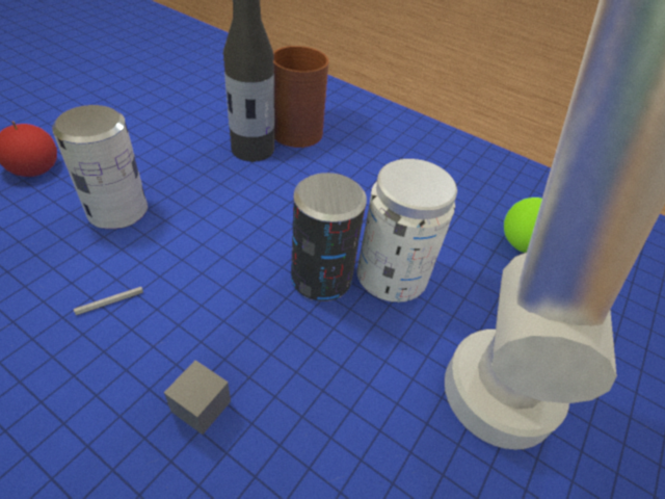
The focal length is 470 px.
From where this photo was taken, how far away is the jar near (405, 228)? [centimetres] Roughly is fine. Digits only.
41
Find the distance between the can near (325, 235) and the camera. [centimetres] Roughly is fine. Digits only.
41
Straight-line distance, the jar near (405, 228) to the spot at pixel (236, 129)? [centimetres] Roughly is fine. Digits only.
31
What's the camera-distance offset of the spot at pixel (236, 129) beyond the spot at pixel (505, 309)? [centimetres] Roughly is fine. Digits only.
27
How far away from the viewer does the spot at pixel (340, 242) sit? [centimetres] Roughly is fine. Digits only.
42
